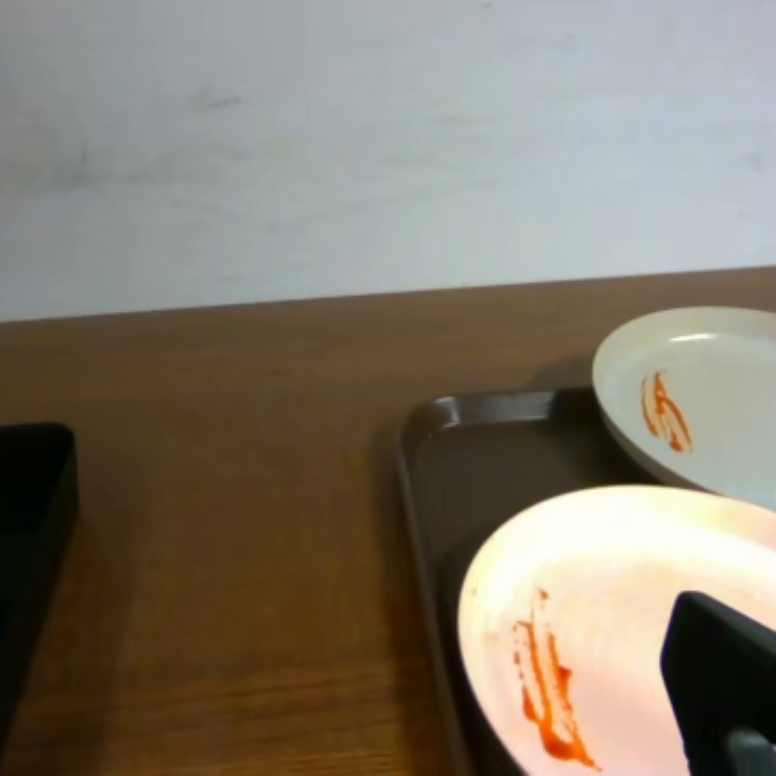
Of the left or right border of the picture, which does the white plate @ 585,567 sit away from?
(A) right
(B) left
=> (B)
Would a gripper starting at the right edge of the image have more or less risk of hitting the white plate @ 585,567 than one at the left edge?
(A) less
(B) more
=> (B)
